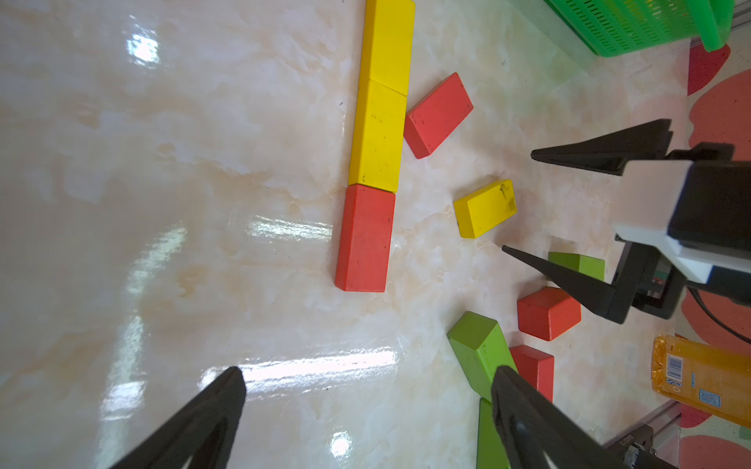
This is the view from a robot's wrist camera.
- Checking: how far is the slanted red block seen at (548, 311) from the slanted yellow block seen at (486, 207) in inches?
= 4.3
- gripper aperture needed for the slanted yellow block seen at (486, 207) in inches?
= 1.3
